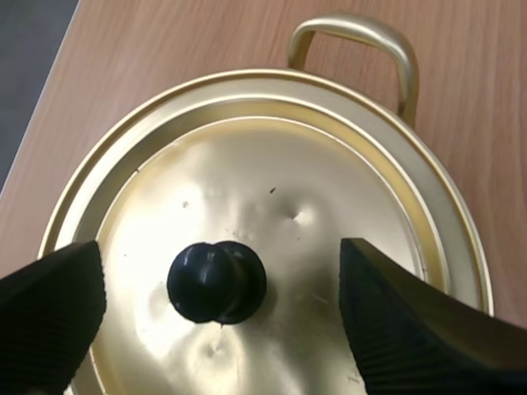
pixel of the black knob ... (216, 282)
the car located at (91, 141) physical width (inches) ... can't see any car
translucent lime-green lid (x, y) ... not in frame
lid visible ... yep
